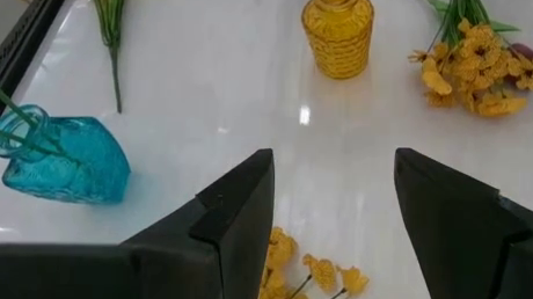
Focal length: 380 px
Quick one: fingertip distance to the yellow spray in meters? 0.226 metres, roughly.
How far are the pincers' tips from the yellow vase in meters? 0.266 metres from the fingertips.
